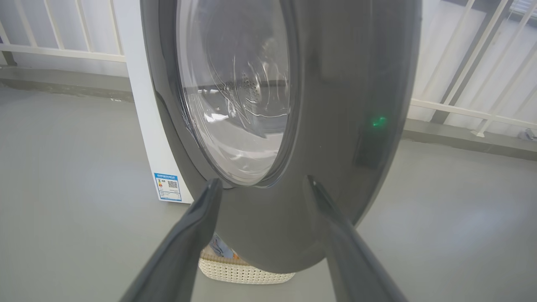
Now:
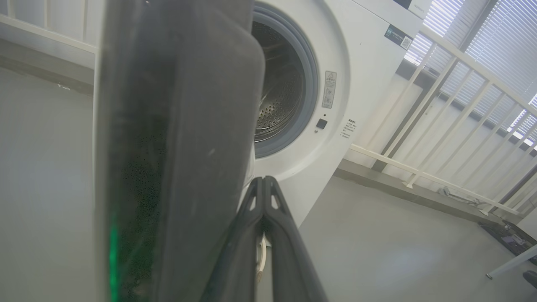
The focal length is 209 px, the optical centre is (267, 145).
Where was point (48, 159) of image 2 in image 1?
[55, 195]
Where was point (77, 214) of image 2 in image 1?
[95, 240]
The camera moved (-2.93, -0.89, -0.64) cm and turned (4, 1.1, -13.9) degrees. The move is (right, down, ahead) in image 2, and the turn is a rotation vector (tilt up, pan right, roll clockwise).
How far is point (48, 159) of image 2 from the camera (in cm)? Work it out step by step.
In image 1: (55, 195)
Lens distortion: too large to triangulate
Depth by eye: about 61.7 cm
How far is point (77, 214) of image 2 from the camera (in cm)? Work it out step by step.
In image 1: (95, 240)
Lens distortion: too large to triangulate
Depth by eye: about 51.7 cm
